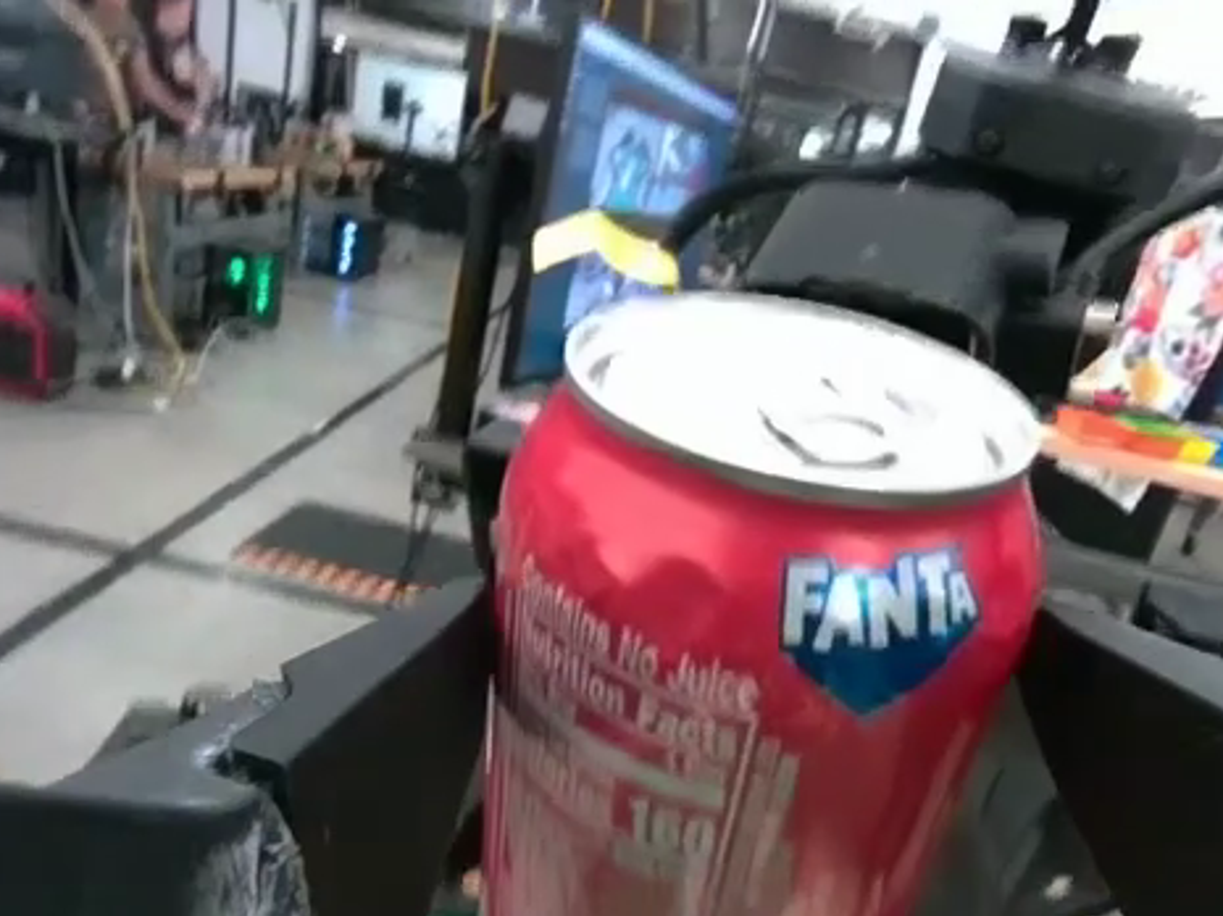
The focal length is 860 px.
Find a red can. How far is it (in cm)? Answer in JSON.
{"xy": [769, 554], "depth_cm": 7.5}
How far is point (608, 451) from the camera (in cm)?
8.3
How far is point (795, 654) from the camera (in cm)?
7.6
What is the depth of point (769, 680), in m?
0.076
